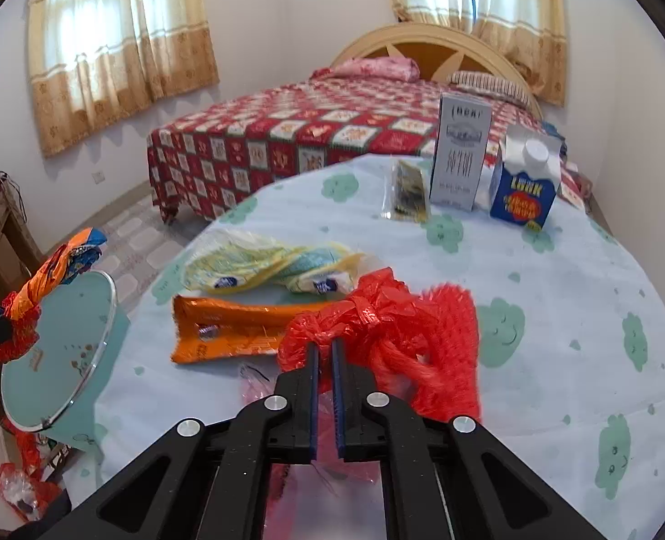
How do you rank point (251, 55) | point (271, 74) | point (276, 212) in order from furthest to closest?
point (271, 74) > point (251, 55) > point (276, 212)

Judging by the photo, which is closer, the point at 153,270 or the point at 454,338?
the point at 454,338

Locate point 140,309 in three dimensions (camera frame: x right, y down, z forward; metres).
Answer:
(-0.160, 0.032, 0.194)

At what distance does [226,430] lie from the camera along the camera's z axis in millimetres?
68

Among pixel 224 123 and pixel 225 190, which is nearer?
pixel 224 123

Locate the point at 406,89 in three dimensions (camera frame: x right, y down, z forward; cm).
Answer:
(41.6, -98.9, 126.8)

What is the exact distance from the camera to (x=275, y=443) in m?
0.062

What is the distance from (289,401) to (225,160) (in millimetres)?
896

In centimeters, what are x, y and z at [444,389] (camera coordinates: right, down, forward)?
(5.4, 5.7, 11.8)

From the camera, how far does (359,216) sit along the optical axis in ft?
0.921

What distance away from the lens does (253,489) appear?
0.044m

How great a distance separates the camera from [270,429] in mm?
67

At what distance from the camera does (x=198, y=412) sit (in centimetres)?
13.6

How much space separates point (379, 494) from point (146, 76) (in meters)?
2.362

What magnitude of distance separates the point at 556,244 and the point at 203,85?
8.239 ft

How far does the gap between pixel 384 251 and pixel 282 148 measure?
1.704ft

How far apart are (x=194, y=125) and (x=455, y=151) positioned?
0.961 meters

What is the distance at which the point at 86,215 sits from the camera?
1.441 metres

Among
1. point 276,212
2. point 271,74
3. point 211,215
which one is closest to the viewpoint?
point 276,212

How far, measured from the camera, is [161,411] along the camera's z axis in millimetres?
131

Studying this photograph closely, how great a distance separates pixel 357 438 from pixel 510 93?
7.061 feet

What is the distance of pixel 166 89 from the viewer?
150.3 centimetres

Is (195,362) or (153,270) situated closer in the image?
(195,362)
